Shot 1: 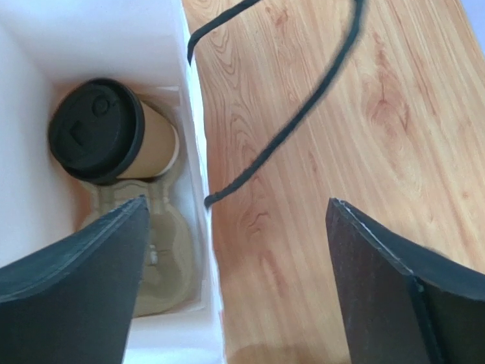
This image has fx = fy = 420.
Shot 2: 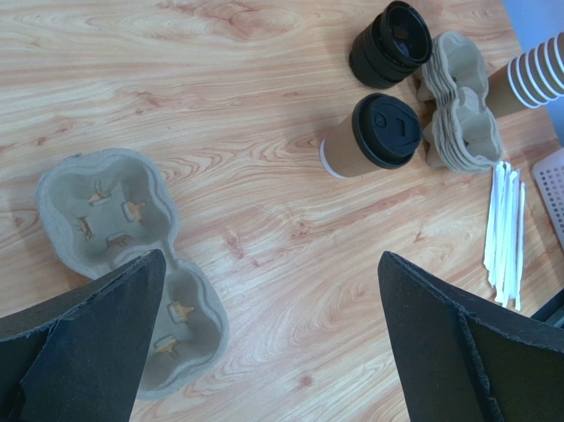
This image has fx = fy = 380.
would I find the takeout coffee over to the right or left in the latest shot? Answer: right
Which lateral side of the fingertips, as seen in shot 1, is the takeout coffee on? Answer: left
